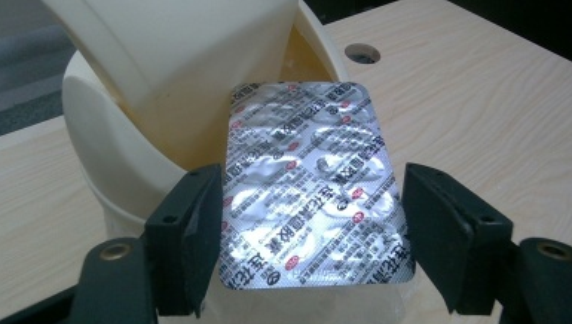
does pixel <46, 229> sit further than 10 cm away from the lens Yes
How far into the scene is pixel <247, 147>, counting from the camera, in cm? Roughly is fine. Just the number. 11
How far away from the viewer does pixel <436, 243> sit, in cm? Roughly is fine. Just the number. 8
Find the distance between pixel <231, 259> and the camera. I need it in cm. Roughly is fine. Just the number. 9
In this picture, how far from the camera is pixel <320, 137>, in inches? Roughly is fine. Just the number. 5
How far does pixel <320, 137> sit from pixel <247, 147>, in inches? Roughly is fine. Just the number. 1
